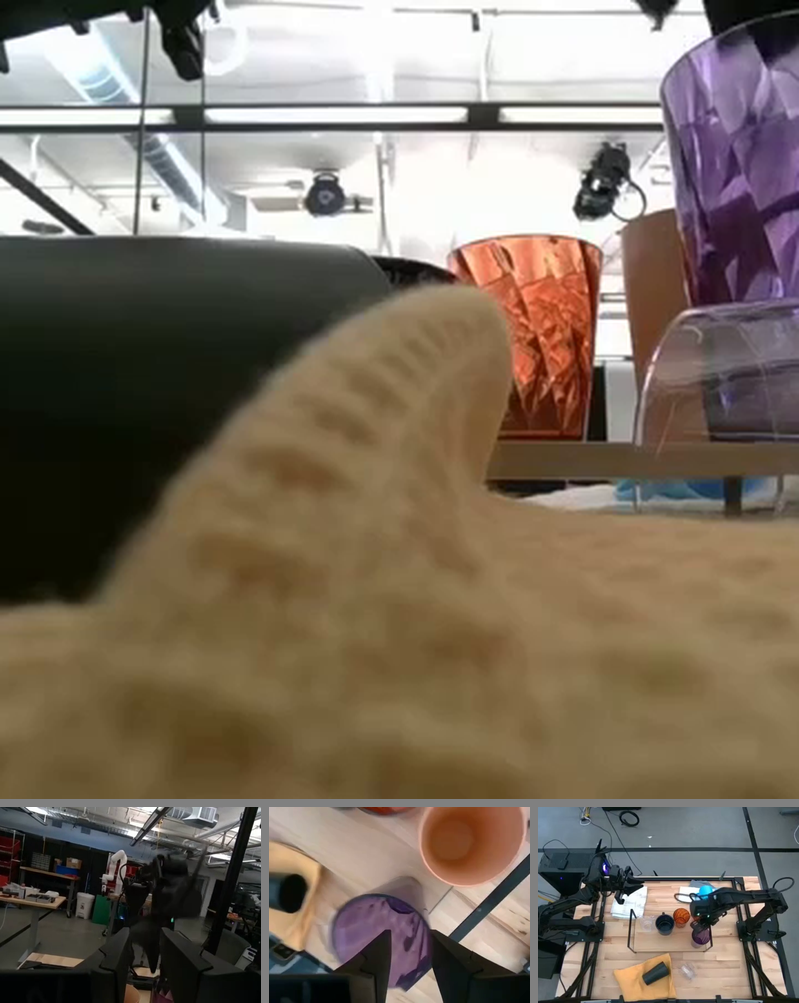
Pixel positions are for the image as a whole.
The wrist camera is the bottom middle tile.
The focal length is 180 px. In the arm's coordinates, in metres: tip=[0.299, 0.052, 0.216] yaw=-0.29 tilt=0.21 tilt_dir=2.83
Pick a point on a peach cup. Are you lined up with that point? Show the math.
Peach cup: pixel (470, 843)
Going straight down, the gripper lands at: (427, 878)
Error right in the image ~ 0.058 m
Error up in the image ~ 0.053 m
Image right, in the arm's axes = (cos(yaw), sin(yaw)) = (cos(-0.29), sin(-0.29)) = (0.958, -0.286)
Image up, in the arm's axes = (-sin(yaw), cos(yaw)) = (0.286, 0.958)
Move = error right * image right + error up * image up = 0.058 * (0.958, -0.286) + 0.053 * (0.286, 0.958) = (0.071, 0.034) m
Target = tip + move = (0.299, 0.052) + (0.071, 0.034) = (0.370, 0.086) m
Length of the move = sqrt(0.071**2 + 0.034**2) = 0.079 m
Lined up (within 0.02 m)? 0.079 >= 0.02, so no
